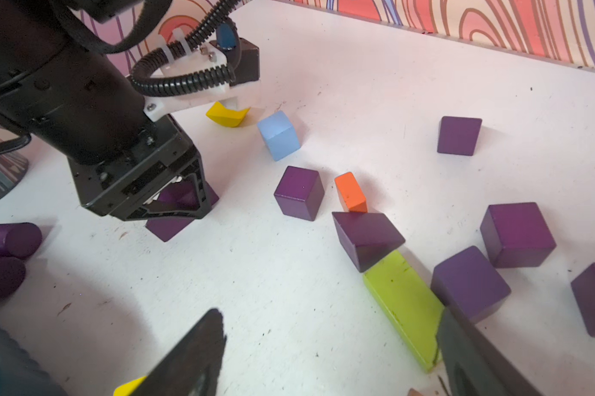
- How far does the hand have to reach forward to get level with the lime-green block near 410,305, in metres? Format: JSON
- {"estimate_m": 0.060}
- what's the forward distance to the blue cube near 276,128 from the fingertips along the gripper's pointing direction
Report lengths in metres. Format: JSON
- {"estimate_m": 0.206}
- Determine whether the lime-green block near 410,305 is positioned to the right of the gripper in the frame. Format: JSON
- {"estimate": true}
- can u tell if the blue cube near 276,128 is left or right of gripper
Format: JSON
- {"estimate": "left"}
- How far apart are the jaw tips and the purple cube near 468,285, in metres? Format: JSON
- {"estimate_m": 0.107}
